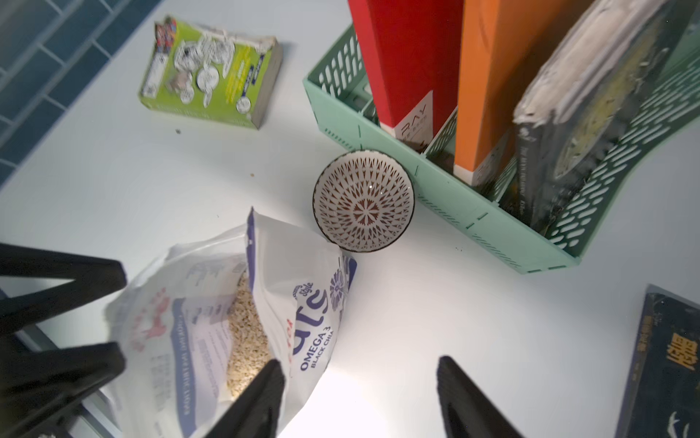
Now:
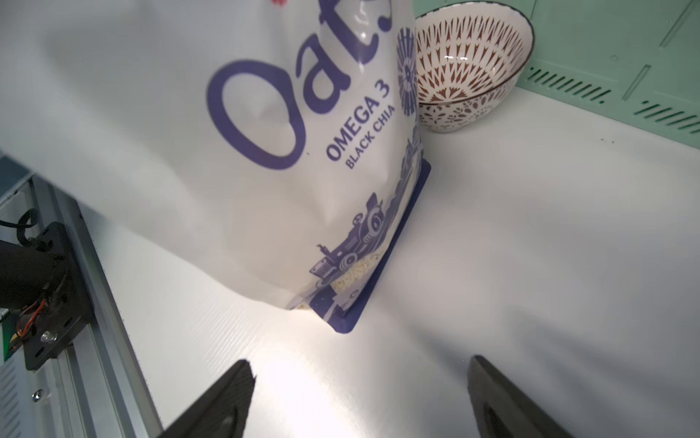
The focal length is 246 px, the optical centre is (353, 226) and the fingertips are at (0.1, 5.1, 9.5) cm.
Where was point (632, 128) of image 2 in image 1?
[471, 242]
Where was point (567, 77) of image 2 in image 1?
[438, 208]
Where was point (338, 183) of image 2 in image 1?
[308, 374]
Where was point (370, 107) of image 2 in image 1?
[321, 336]
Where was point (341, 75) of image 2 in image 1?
[305, 332]
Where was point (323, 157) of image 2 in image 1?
[300, 370]
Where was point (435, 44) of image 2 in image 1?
[355, 170]
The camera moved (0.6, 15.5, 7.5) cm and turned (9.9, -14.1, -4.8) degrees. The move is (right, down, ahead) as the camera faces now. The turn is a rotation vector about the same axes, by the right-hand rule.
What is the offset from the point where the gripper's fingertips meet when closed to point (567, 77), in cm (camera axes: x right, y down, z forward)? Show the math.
Match in image 1: (438, 208)
Lens distortion: small
Without the rotation = (438, 208) rotated by (-9.9, 14.1, 4.8) degrees = (514, 262)
Shift in y = 262 - 77 = 185 px
Pixels from centre = 262 - 226 = 36 px
Depth = (focal length * move down - pixels from centre * move ahead) / shift = (246 * 15.5 - 36 * 7.5) / 185 = (3813 - 270) / 185 = 3543 / 185 = 19.2 cm
Right of the camera ~ 16.7 cm
Down from the camera ~ -10.9 cm
From the fingertips = (right, down, depth) - fingertips = (16.7, -10.9, 19.2) - (0.1, 5.1, 9.5) = (16.6, -16.0, 9.7) cm
Would the fingertips close on that exact spot? no
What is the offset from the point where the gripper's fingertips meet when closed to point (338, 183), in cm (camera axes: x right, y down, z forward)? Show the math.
Match in image 1: (308, 374)
Lens distortion: small, but non-square pixels can throw off triangulation
Depth by eye ~ 10.0 cm
Right of the camera = (x - centre x) * depth / focal length = (338 - 353) * 10.0 / 246 = -0.6 cm
Down from the camera = (y - centre y) * depth / focal length = (183 - 226) * 10.0 / 246 = -1.7 cm
From the fingertips = (right, down, depth) - fingertips = (-0.6, -1.7, 10.0) - (0.1, 5.1, 9.5) = (-0.7, -6.8, 0.5) cm
Would the fingertips close on that exact spot? no
